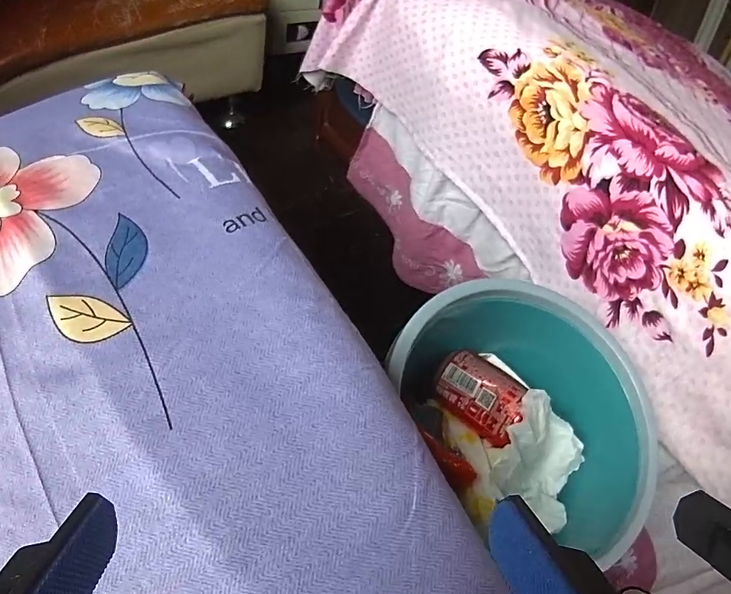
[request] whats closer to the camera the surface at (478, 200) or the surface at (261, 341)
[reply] The surface at (261, 341).
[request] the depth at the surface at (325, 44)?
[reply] 0.683 meters.
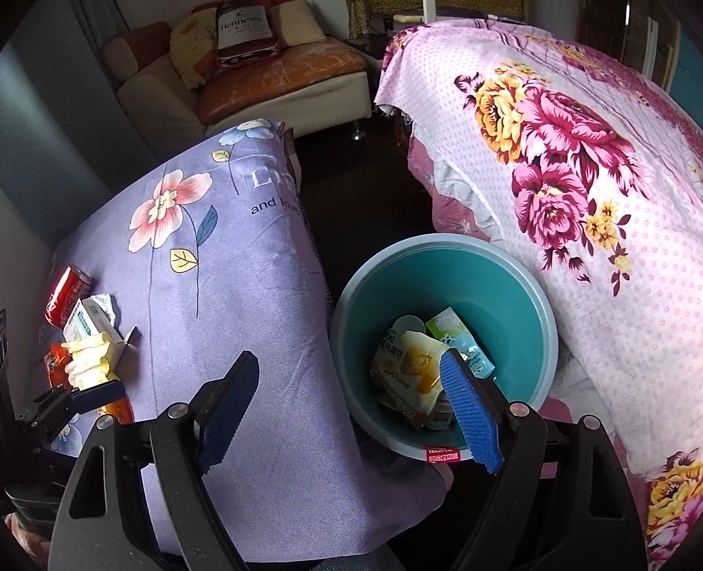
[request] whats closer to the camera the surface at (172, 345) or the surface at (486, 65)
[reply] The surface at (172, 345).
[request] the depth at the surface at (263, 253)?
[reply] 0.260 meters.
